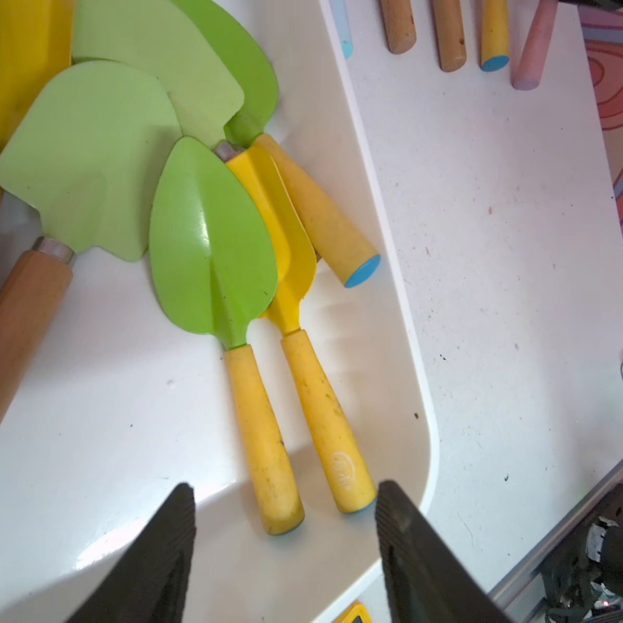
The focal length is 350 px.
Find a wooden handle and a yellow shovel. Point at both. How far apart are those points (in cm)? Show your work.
Wooden handle: pixel (281, 509), depth ≈ 18.8 cm
Yellow shovel: pixel (254, 167), depth ≈ 19.8 cm
Gap across the image ≈ 17.8 cm
Depth gap = 19.8 − 18.8 = 1.0 cm
Straight-line distance = √(gap across the image² + depth gap²) = √(17.8² + 1.0²) = 17.8 cm
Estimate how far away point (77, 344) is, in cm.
17.6
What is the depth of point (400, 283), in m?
0.194
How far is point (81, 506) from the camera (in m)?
0.171
